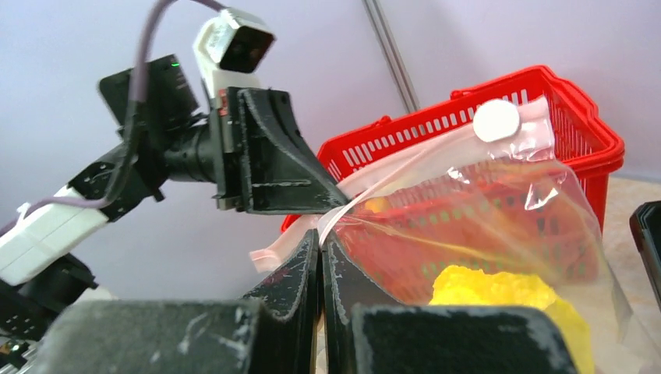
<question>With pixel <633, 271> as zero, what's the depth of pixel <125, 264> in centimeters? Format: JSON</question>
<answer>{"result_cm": 24.5}</answer>
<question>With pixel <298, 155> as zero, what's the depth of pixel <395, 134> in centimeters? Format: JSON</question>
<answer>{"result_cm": 44.4}</answer>
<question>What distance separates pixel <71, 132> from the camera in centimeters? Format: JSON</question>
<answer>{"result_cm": 62.7}</answer>
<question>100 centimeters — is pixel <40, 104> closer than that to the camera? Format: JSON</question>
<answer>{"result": true}</answer>
